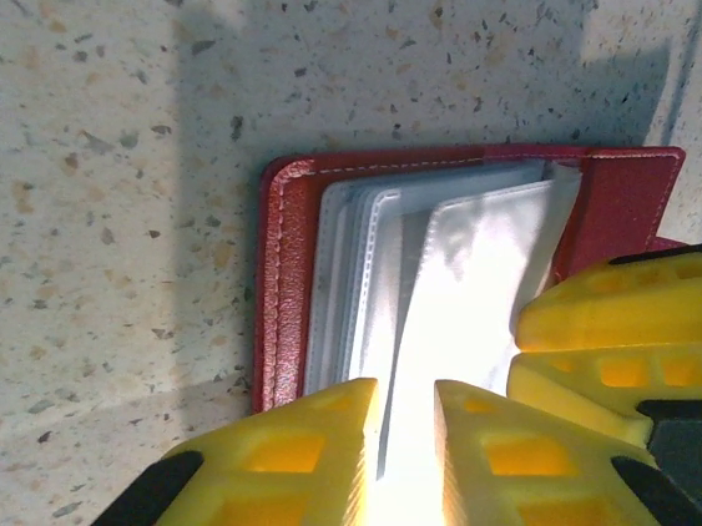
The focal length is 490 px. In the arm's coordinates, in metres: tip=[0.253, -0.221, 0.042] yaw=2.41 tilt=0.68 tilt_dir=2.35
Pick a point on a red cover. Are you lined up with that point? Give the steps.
Red cover: at (627, 182)
Where the gripper would land if lowered vertically: (351, 349)
Error right in the picture ≈ 0.112 m
Error up in the picture ≈ 0.008 m
Picture right, in the arm's axes = (cos(yaw), sin(yaw)) = (cos(2.41), sin(2.41)) = (-0.744, 0.668)
Picture up, in the arm's axes = (-sin(yaw), cos(yaw)) = (-0.668, -0.744)
Move = error right * picture right + error up * picture up = 0.112 * (-0.744, 0.668) + 0.008 * (-0.668, -0.744) = (-0.089, 0.069) m
Target = tip + move = (0.253, -0.221) + (-0.089, 0.069) = (0.164, -0.152) m
Distance to move = sqrt((-0.089)^2 + 0.069^2) = 0.113 m
Lined up (within 0.02 m)? 0.113 >= 0.02, so no
